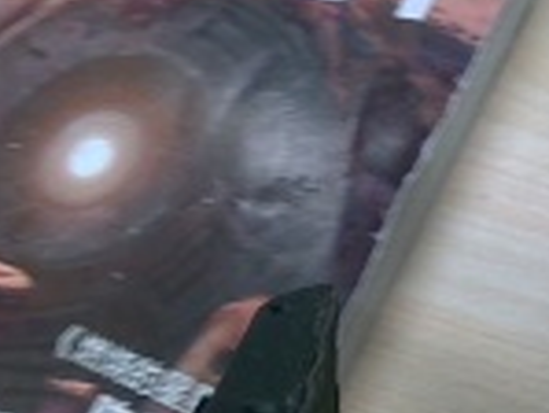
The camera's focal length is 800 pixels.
1. distance from camera to the spot at (145,164)?
0.171 meters
2. distance from camera to the spot at (197,219)?
0.159 meters
3. distance from camera to the spot at (127,27)?
0.194 meters
4. distance from camera to the spot at (429,304)?
0.135 meters
5. distance from camera to the spot at (119,101)?
0.183 meters
